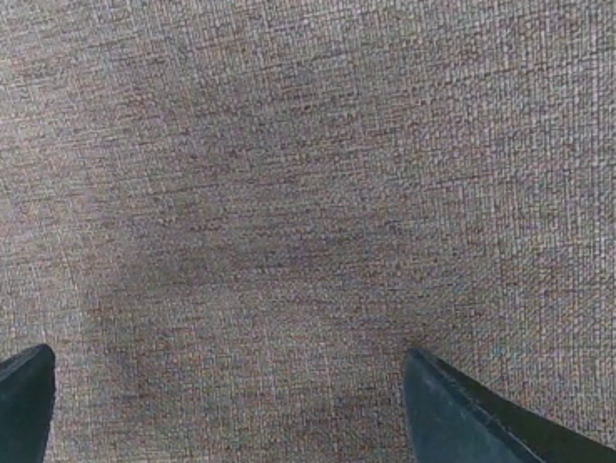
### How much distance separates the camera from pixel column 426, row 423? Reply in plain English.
Its depth is about 0.130 m.

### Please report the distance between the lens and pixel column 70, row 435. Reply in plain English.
0.171 m or so.

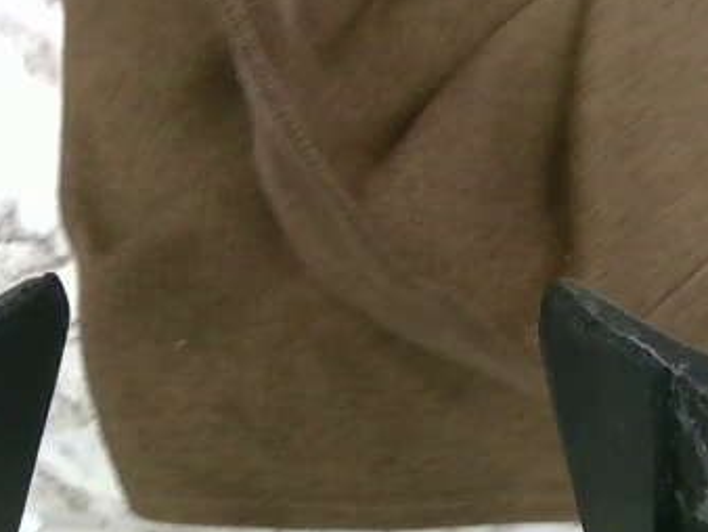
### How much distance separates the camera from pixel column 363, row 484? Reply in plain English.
Its depth is about 0.260 m.

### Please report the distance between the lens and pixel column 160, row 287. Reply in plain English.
0.268 m or so.

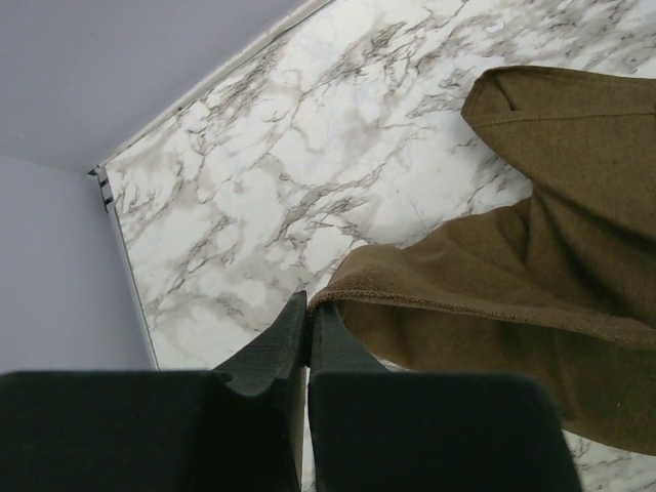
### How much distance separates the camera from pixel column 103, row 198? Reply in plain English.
Its depth is about 0.591 m.

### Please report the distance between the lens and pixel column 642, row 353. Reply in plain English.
0.311 m or so.

